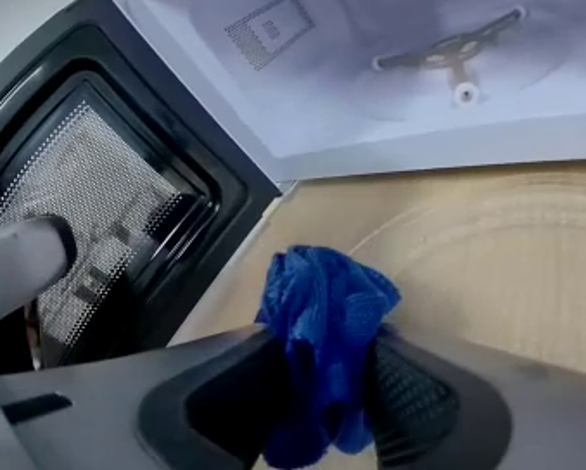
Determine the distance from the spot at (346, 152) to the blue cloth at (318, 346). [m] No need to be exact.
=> Around 0.14 m.
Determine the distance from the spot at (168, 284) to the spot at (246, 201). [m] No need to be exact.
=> Around 0.10 m.
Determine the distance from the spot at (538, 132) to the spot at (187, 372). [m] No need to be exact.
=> Around 0.18 m.
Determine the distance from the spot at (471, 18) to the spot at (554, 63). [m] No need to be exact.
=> Around 0.16 m.
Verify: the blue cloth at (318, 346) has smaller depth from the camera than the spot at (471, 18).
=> Yes.
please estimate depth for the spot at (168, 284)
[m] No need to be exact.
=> Around 0.22 m.
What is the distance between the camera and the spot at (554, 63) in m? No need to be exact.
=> Around 0.10 m.
